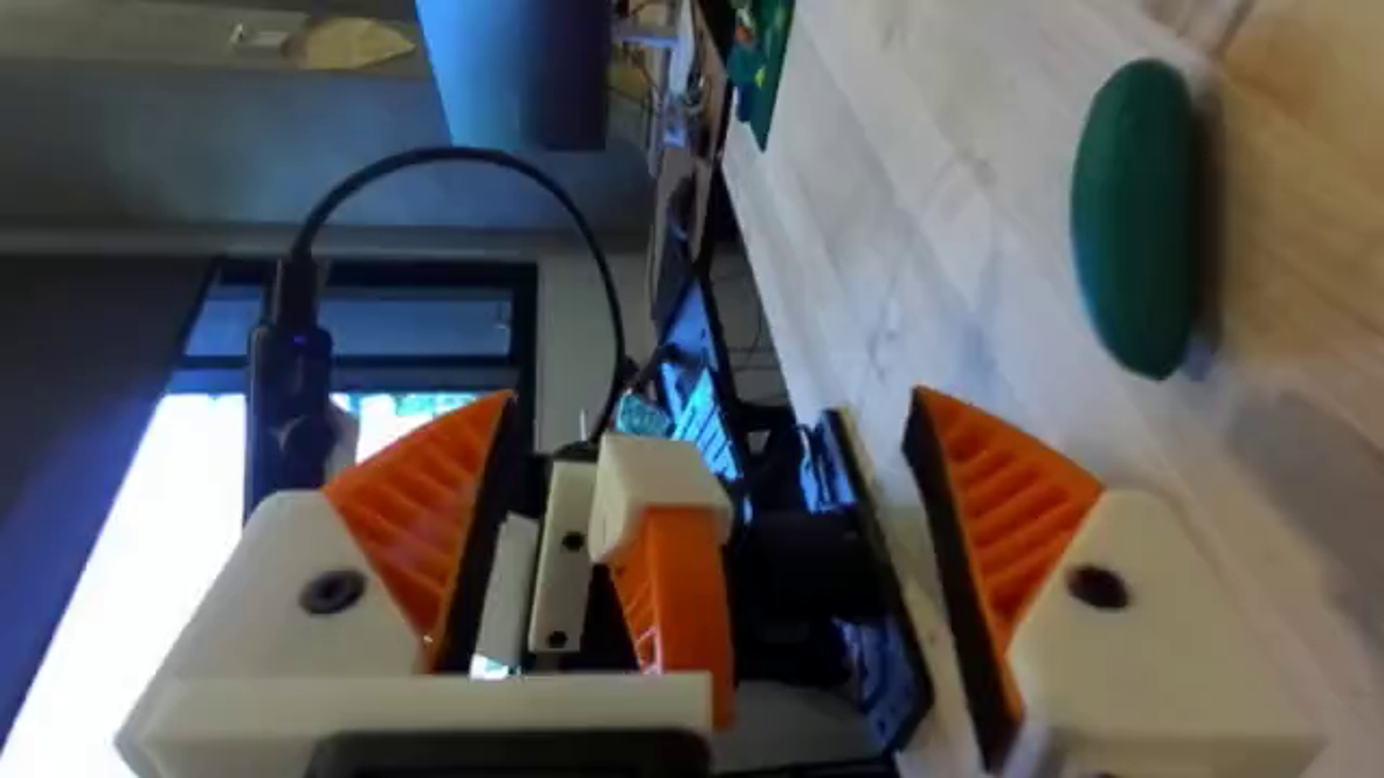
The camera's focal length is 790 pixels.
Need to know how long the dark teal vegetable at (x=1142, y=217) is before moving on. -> Approximately 9.0 centimeters.
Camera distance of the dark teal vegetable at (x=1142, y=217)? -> Around 22.6 centimeters.
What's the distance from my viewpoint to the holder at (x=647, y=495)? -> 22.2 centimeters, roughly.
